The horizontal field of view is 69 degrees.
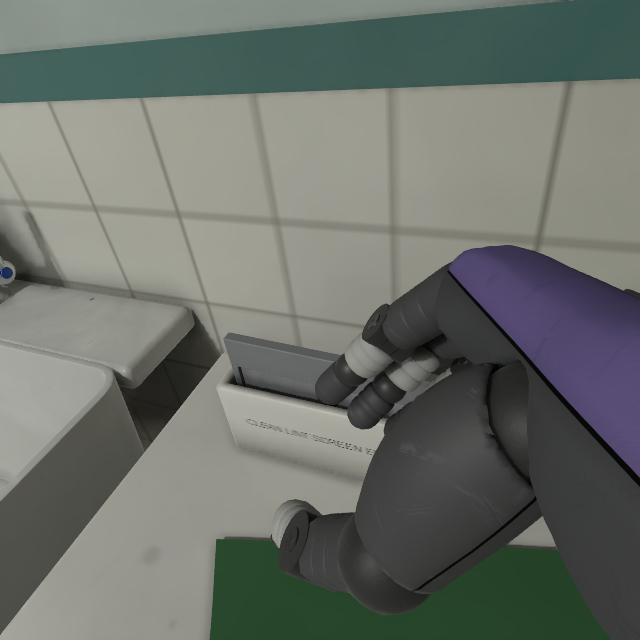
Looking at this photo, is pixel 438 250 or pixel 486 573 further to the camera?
pixel 438 250

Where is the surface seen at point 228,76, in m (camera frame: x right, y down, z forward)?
(-0.069, -0.184, 0.347)

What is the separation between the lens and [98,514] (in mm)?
339

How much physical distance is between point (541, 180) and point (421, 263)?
0.357ft

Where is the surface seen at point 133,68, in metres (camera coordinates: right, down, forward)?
(-0.151, -0.203, 0.372)

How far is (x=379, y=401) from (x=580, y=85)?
0.23 metres

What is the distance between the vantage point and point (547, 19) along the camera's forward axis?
259mm

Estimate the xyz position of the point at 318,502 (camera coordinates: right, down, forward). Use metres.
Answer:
(-0.001, 0.130, 0.327)

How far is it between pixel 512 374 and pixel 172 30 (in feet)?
1.23

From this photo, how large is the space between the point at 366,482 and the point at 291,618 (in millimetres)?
221

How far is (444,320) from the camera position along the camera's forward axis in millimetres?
113

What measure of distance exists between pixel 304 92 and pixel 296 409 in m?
0.23

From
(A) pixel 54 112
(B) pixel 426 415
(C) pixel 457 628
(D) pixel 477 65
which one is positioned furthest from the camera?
(A) pixel 54 112

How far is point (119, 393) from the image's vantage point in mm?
455

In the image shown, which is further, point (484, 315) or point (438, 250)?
point (438, 250)

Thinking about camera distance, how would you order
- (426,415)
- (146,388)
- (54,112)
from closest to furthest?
(426,415) < (54,112) < (146,388)

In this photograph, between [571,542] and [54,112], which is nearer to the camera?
[571,542]

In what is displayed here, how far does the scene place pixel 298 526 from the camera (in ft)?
0.43

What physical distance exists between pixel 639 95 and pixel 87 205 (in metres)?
0.49

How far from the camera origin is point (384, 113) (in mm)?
323

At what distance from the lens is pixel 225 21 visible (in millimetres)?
326

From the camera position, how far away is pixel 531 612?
0.836ft

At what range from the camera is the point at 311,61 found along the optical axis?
0.32 meters
